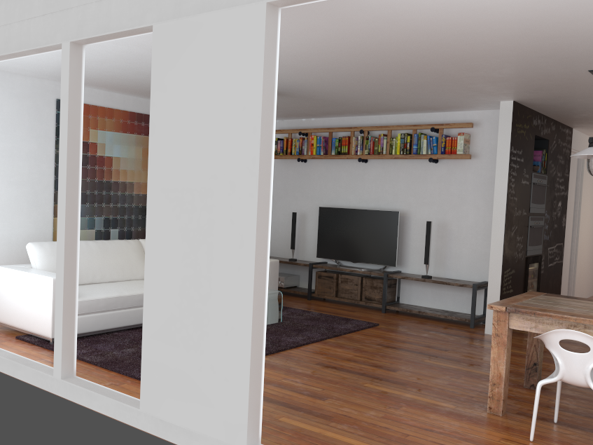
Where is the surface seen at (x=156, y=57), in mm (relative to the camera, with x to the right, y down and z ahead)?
(-744, -873, 3309)

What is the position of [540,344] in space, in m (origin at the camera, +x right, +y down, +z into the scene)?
(1.85, 0.93, 4.71)

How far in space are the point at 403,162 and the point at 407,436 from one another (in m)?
4.81

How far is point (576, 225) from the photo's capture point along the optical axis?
30.4 feet

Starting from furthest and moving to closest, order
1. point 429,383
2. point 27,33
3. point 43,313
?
point 43,313 > point 429,383 > point 27,33

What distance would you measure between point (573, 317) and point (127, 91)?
5395 mm

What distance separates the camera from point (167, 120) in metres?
3.26

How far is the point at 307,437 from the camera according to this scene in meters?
3.56

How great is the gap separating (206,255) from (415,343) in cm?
361

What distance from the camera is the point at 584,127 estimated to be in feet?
27.7

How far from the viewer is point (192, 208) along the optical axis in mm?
3145

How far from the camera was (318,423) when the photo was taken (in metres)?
3.79

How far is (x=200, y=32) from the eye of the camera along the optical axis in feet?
10.2

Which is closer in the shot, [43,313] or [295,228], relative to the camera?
[43,313]

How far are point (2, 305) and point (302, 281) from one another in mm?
4254

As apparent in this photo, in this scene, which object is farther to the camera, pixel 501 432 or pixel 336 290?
pixel 336 290

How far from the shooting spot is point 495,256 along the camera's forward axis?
22.0ft

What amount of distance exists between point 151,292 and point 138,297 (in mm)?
2783

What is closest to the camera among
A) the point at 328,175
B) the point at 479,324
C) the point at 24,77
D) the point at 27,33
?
the point at 27,33

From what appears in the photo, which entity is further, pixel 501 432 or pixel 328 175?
pixel 328 175

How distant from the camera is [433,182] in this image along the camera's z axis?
25.3 ft

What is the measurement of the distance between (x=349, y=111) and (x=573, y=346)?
3.78 m

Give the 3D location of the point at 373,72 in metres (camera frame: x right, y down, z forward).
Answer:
(0.68, -1.32, 5.49)
